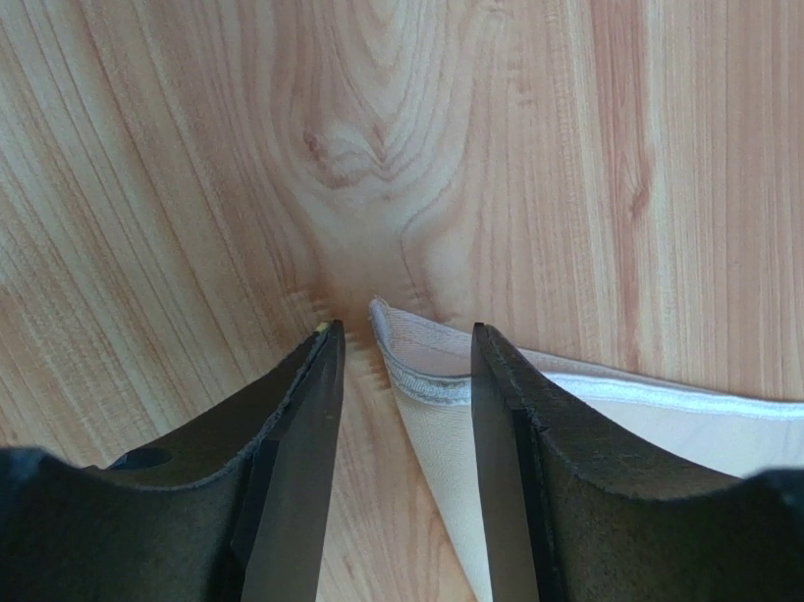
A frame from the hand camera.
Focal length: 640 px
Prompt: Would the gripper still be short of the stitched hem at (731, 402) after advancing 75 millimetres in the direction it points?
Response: No.

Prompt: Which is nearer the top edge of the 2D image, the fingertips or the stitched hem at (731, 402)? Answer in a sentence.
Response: The fingertips are nearer the top of the 2D image than the stitched hem at (731, 402).

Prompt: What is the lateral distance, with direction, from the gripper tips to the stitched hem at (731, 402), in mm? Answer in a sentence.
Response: I need to move sideways to line up with the stitched hem at (731, 402), and the move is 130 millimetres right.

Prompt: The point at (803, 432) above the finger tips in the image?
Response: No.

